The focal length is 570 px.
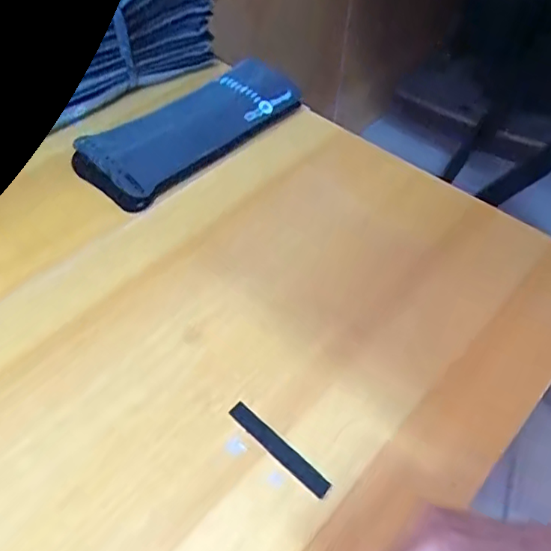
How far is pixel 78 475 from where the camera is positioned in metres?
0.312

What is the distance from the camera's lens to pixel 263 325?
0.372m

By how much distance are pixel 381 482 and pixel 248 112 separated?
0.332 meters

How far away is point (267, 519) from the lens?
0.297m

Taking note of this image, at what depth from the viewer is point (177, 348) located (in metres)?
0.361

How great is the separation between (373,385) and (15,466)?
208mm

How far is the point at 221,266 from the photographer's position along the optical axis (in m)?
0.398

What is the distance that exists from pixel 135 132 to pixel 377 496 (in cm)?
34.3

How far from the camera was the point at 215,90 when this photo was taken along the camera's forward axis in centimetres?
52.3

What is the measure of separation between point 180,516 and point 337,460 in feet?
0.293

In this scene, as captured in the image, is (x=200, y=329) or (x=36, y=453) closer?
(x=36, y=453)

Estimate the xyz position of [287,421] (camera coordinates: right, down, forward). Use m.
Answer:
(0.007, 0.086, 0.333)

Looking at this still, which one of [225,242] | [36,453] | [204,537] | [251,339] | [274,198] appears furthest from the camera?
[274,198]

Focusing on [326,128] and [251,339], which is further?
[326,128]

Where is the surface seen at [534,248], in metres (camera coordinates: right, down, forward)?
(0.205, -0.021, 0.451)

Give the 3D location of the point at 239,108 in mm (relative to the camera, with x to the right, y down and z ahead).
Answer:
(-32, -150, 509)

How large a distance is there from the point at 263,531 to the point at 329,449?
0.190 feet

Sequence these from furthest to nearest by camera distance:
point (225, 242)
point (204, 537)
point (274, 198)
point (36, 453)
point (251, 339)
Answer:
point (274, 198), point (225, 242), point (251, 339), point (36, 453), point (204, 537)

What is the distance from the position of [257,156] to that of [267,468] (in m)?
0.272

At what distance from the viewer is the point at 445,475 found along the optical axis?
1.034ft

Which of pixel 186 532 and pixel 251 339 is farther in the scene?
pixel 251 339

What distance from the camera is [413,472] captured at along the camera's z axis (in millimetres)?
316

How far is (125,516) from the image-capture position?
297 mm
